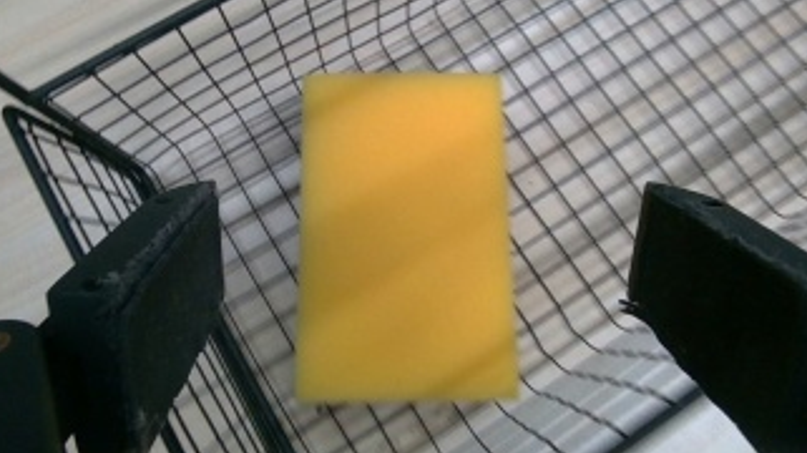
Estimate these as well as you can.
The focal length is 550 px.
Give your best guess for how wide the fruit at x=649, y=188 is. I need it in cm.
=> Fruit not visible.
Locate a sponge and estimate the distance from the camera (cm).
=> x=408, y=240, 17.3 cm
